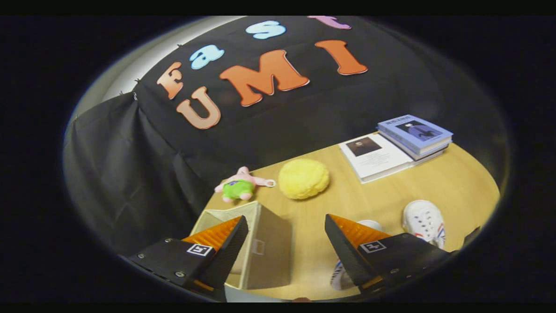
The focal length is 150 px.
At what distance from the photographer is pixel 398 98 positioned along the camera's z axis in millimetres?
553

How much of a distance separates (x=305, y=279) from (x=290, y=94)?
77.1 centimetres

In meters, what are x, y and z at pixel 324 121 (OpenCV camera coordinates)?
(0.223, -0.199, 0.712)

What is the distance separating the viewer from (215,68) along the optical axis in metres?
0.630

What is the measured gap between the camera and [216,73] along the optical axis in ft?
2.114

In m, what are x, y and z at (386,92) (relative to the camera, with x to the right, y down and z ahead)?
(0.530, -0.380, 0.554)

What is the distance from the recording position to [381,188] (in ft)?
1.133

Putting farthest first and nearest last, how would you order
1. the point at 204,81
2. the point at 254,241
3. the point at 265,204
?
1. the point at 204,81
2. the point at 265,204
3. the point at 254,241

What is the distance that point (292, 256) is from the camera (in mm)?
281

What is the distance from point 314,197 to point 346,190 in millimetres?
100

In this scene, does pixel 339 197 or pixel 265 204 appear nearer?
pixel 339 197

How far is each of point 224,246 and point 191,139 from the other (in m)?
0.996

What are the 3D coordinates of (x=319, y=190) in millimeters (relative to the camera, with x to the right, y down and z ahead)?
(119, 110, 415)

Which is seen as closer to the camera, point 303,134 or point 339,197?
point 339,197

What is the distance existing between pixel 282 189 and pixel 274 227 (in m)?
0.158

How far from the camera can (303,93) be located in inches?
25.76

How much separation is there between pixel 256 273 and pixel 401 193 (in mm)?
391

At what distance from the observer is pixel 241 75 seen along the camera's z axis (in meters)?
0.642

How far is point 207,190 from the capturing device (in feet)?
3.746

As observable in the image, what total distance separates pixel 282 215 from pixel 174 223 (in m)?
0.974

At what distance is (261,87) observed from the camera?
67.0 cm

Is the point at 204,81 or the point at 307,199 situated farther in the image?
the point at 204,81

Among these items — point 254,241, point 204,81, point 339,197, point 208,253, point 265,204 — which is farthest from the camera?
point 204,81
